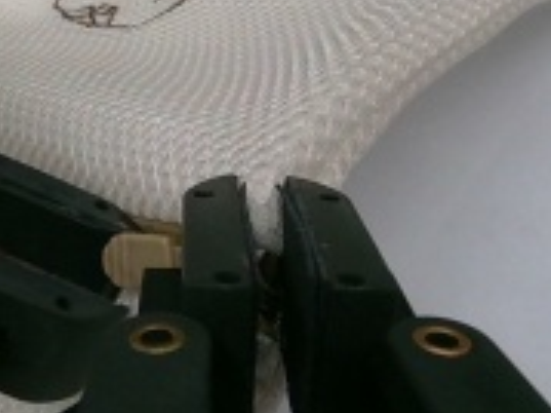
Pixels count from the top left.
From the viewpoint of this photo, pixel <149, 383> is 6.2 cm away.
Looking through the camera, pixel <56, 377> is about 9.4 cm away.
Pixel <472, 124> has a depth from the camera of 21.4 cm.
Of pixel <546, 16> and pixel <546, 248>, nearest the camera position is pixel <546, 248>.
